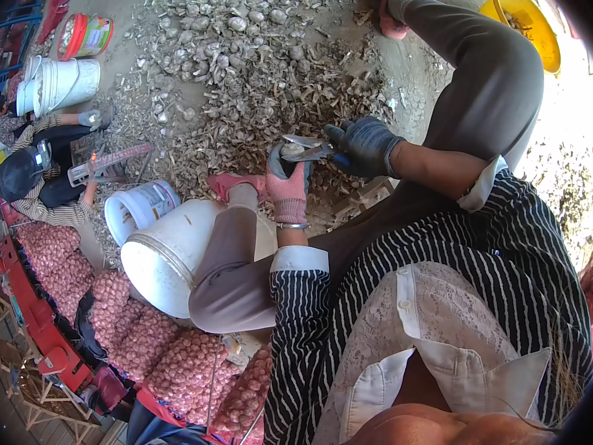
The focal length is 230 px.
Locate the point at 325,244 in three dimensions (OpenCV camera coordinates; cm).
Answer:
(6.6, 5.2, 52.2)

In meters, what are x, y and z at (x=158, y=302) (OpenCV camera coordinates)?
(-0.470, 0.277, 0.641)

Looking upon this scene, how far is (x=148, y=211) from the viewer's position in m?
0.672

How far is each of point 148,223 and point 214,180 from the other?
27.4cm

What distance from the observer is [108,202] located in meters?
0.651

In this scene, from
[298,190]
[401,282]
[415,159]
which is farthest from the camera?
[298,190]

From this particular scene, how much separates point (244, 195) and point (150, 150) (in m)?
0.497

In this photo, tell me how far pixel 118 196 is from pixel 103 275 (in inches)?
39.52

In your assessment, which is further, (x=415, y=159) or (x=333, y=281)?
(x=333, y=281)

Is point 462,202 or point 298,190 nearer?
point 462,202

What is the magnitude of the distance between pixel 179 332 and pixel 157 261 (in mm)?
903

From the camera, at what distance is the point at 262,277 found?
1.577 feet

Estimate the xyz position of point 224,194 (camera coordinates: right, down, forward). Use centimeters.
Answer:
(-22.2, -8.6, 67.7)

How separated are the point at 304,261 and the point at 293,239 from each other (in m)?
0.043

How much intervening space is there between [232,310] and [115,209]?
2.233 ft

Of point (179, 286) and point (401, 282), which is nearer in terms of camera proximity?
point (401, 282)

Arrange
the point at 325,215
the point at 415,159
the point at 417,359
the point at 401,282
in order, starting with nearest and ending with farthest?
1. the point at 417,359
2. the point at 401,282
3. the point at 415,159
4. the point at 325,215

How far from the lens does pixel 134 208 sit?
63.4 centimetres

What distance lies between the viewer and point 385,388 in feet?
0.490

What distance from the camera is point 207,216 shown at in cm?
72.3

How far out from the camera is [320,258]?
41.3 cm

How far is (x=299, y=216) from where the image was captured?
39.5 centimetres

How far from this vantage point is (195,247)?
1.944 feet
